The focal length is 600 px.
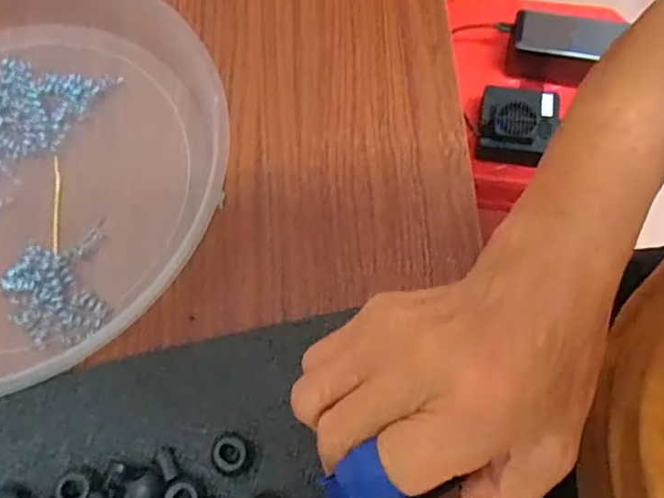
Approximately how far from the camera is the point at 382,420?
19.5cm

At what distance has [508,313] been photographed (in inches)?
8.16

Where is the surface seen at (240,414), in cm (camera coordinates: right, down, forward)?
(-4.1, 7.5, 27.6)

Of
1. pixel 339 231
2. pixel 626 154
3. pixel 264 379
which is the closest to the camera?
pixel 626 154

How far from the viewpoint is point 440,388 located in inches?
7.20

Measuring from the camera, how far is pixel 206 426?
0.903ft

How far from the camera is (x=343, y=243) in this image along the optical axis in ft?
1.027

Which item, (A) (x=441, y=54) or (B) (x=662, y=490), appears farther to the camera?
(A) (x=441, y=54)

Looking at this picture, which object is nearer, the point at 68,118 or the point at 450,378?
the point at 450,378

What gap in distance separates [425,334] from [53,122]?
0.822 feet

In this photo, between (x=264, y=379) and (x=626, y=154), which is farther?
(x=264, y=379)

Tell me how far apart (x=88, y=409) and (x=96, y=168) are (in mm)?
129

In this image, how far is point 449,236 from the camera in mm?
310

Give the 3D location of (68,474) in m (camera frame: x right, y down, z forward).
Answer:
(-0.110, 0.094, 0.258)

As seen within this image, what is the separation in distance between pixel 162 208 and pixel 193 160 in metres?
0.030

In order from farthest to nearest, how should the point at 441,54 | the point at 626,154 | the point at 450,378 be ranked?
the point at 441,54 → the point at 626,154 → the point at 450,378

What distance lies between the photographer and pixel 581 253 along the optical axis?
227 millimetres

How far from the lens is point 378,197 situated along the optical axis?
0.319m

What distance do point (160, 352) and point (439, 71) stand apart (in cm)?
21.6

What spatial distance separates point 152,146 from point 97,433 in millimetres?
150

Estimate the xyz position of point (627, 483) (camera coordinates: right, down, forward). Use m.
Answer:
(0.149, 0.118, 0.295)

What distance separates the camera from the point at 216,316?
30.2cm

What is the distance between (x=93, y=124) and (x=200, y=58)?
7.5cm
